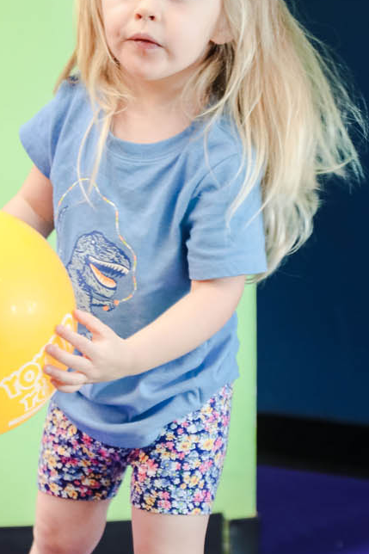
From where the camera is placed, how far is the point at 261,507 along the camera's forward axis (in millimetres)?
3462

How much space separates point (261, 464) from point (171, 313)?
2400mm

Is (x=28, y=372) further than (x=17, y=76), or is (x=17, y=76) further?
(x=17, y=76)

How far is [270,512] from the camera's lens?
135 inches

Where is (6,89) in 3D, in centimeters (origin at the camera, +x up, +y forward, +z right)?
(38, 262, -36)

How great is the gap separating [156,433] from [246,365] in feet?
3.43

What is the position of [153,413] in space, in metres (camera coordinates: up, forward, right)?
(-0.19, 1.78, -0.04)

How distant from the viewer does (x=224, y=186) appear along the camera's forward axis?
1710mm

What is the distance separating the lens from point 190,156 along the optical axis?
174 centimetres

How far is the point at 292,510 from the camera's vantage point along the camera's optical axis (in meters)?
3.43

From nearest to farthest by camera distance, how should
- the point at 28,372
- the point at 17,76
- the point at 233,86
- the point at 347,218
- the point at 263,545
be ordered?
1. the point at 28,372
2. the point at 233,86
3. the point at 17,76
4. the point at 263,545
5. the point at 347,218

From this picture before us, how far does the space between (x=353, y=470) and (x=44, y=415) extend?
1444 mm

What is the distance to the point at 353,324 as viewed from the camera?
3.97m

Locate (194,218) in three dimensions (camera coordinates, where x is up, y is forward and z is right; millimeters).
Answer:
(78, 1717, 14)

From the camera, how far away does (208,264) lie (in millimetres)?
1682

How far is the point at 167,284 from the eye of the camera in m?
1.76

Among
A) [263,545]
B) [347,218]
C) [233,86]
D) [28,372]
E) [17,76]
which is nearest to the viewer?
[28,372]

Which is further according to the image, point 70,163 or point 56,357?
point 70,163

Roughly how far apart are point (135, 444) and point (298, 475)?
2139 millimetres

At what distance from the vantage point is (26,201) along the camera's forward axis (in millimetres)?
1944

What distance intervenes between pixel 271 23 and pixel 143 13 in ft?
0.81

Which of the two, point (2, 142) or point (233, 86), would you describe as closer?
point (233, 86)

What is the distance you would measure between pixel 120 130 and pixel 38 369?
0.44m
